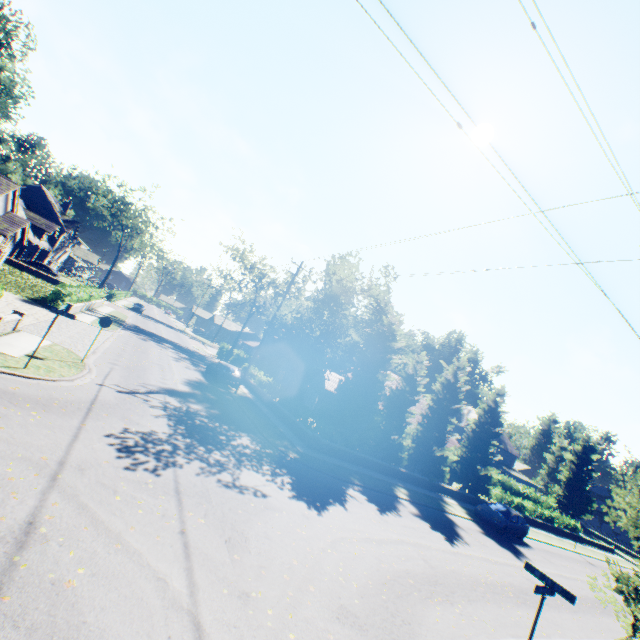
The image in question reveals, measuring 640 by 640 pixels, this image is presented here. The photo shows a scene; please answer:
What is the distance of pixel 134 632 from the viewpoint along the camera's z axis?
4.44 m

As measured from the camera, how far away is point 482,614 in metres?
9.70

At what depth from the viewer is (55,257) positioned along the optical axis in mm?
51250

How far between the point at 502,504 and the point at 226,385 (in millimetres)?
22946

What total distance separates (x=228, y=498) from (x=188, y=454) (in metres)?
2.44

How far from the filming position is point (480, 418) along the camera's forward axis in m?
30.2

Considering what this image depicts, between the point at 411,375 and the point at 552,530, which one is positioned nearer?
the point at 411,375

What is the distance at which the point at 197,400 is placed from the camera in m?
18.1

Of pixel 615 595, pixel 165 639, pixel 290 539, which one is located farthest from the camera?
pixel 615 595

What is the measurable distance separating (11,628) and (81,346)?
1668cm

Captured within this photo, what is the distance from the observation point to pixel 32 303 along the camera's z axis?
22.5 m

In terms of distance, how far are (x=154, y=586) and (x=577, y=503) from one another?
75521mm

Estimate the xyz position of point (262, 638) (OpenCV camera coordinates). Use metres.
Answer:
(-0.95, 5.28, 5.30)

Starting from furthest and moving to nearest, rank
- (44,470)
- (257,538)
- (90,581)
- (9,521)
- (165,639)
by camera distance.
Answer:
(257,538) > (44,470) > (9,521) > (90,581) > (165,639)

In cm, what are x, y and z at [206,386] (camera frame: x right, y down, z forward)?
(-821, 481, 2314)

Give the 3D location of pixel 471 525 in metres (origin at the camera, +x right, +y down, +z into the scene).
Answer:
(9.57, 12.98, 20.22)

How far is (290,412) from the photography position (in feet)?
82.7

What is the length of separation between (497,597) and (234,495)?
33.5 ft

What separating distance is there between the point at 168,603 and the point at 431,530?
45.8 feet

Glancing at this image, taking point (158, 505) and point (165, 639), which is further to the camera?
point (158, 505)

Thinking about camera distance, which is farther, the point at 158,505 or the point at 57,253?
the point at 57,253

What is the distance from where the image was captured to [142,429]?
1094 centimetres

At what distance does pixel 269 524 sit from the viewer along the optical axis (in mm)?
8875
